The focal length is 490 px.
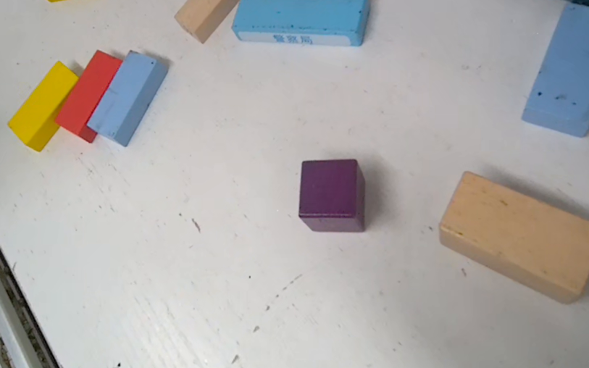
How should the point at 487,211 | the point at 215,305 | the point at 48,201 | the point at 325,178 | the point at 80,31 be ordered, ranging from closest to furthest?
the point at 487,211 < the point at 325,178 < the point at 215,305 < the point at 48,201 < the point at 80,31

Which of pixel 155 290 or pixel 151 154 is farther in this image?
pixel 151 154

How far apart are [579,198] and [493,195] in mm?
50

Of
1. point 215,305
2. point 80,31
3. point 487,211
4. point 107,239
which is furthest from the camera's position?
point 80,31

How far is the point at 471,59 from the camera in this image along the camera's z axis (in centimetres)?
28.4

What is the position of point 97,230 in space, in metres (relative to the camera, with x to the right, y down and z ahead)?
(-0.132, 0.028, 0.317)

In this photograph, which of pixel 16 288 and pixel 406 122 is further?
pixel 16 288

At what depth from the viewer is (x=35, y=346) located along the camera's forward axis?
0.316m

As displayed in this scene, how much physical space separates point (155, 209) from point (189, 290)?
56 millimetres

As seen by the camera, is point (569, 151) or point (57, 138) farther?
point (57, 138)

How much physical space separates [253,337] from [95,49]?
0.800 feet

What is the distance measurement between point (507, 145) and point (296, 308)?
13.6 cm

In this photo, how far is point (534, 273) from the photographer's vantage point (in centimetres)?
21.6

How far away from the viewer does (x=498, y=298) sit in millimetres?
243

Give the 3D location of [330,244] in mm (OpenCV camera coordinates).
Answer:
(19, 30, 272)

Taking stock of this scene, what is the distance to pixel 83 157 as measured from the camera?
1.112ft

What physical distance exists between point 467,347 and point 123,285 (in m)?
0.197

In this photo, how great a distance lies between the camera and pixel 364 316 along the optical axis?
25.6 cm

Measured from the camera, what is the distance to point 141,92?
0.326m

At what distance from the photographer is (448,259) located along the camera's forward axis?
0.255 m

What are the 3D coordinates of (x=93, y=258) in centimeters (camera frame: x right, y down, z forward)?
(-13.2, 4.5, 31.0)

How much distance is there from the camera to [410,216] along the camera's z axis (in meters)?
0.266

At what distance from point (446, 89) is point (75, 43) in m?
0.285
